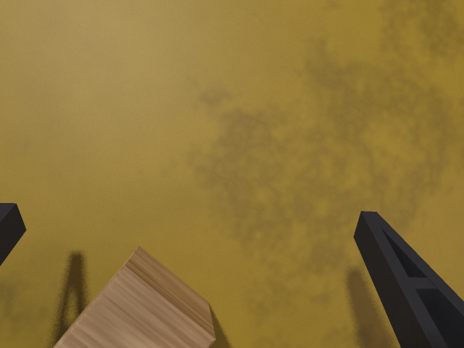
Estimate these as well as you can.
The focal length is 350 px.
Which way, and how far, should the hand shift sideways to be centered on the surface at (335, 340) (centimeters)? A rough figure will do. 6 cm to the right
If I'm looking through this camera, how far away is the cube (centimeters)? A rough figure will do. ~11 cm
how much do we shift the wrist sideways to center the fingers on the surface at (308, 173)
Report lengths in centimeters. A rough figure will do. 5 cm to the right
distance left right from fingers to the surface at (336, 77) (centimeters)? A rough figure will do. 6 cm to the right
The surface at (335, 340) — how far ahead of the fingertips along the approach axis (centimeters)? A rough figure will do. ~1 cm
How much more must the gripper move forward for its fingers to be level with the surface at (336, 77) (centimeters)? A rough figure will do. ~8 cm
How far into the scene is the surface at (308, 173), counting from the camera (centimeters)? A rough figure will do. ~16 cm
